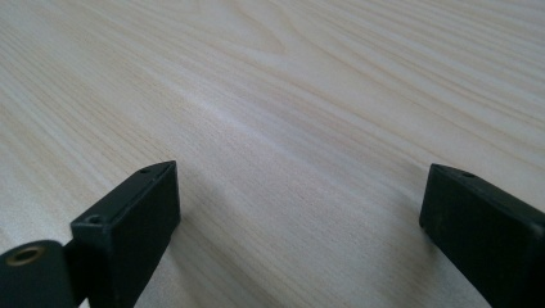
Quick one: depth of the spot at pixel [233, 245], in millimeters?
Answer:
approximately 95mm
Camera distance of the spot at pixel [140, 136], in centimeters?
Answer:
approximately 11.5cm
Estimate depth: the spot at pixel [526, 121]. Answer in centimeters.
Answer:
approximately 11.9cm
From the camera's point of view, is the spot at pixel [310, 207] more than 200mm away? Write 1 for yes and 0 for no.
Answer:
0
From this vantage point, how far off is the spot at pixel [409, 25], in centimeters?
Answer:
approximately 14.9cm
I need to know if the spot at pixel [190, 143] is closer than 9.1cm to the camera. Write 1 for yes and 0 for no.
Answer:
0
